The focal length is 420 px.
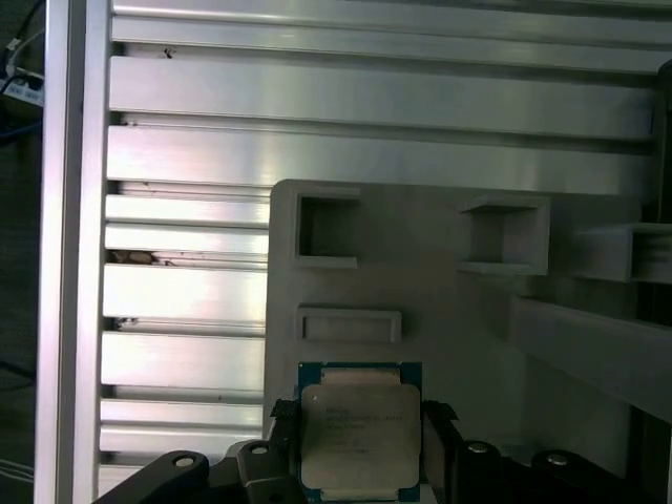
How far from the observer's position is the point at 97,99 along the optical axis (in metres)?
0.236

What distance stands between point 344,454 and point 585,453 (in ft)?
0.609

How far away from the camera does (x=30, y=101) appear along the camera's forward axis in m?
0.993

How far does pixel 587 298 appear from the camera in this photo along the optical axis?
0.242 m

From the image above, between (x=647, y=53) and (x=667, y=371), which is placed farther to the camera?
(x=647, y=53)

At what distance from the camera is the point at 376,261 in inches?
9.30

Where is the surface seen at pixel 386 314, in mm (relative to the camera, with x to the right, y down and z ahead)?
(28, 31, 226)

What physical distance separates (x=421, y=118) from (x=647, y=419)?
0.717 ft

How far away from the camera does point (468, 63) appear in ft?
0.795

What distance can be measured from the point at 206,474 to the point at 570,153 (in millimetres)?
251

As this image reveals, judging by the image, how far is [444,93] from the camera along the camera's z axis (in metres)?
0.241

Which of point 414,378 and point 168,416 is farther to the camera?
point 168,416

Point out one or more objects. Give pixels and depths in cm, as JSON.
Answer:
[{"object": "cpu", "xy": [359, 435], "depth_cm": 14.2}, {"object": "grey fixture plate", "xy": [420, 285], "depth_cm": 23.7}]

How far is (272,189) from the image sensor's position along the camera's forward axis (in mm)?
235

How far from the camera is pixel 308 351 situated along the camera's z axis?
0.771 feet

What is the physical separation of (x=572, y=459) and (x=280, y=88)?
220 millimetres

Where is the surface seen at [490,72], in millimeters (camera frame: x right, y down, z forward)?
(92, -109, 243)
